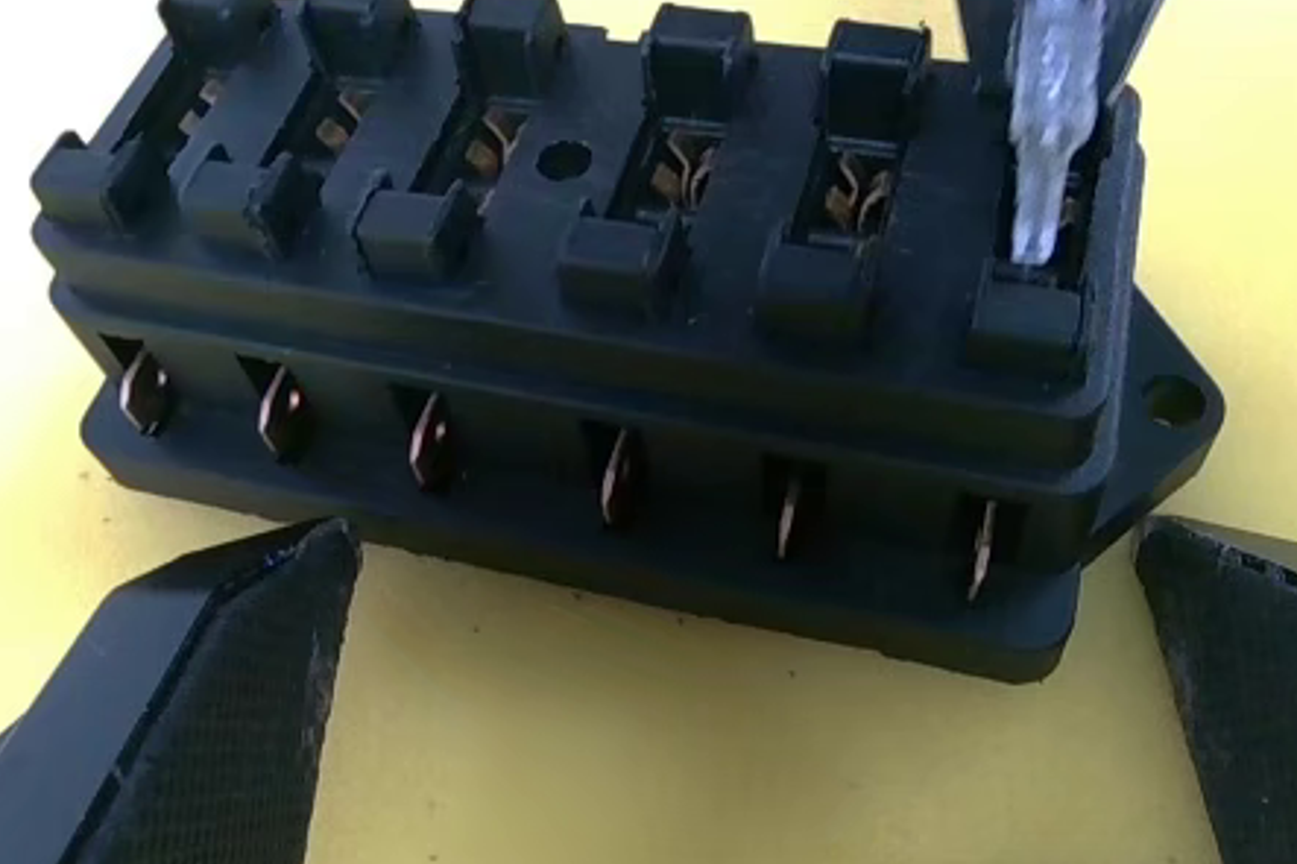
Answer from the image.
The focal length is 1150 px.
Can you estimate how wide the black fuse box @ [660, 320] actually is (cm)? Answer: 5.0 cm
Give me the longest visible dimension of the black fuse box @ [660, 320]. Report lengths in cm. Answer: 10.6 cm
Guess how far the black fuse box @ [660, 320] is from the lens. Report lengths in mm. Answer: 88 mm
